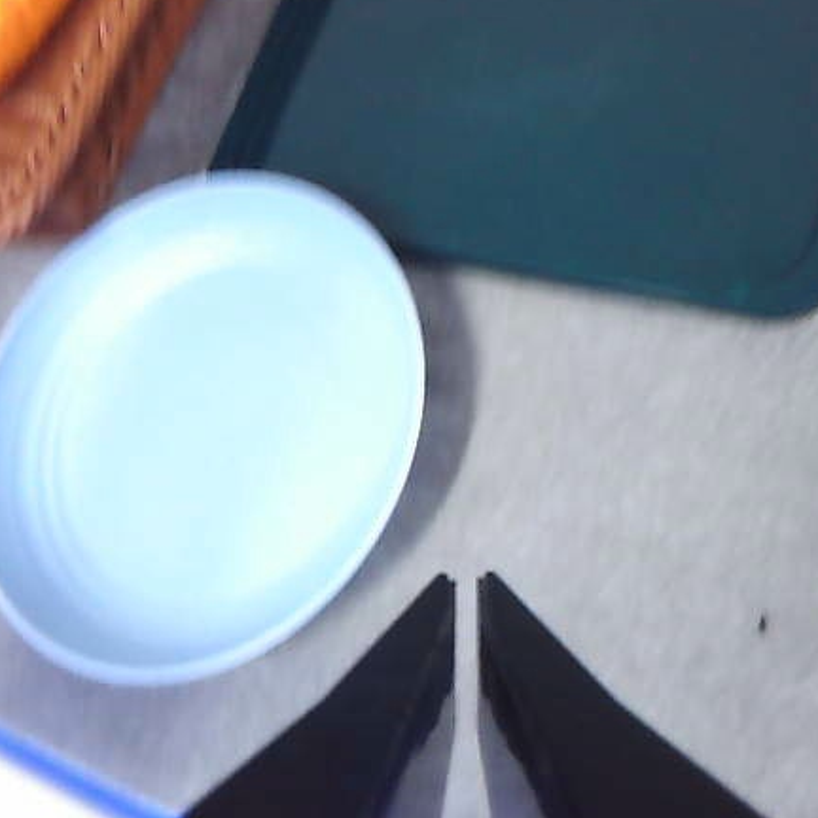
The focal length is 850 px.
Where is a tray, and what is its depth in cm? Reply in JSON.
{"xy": [599, 112], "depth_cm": 33.0}
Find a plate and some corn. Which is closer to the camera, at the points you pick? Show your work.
Plate: pixel (192, 425), depth ≈ 34.9 cm
Corn: pixel (2, 6), depth ≈ 39.6 cm
Comparison: 34.9 < 39.6
Closer to the camera: plate
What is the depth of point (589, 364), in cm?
30.4
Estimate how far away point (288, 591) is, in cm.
30.4
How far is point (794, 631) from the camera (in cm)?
25.8
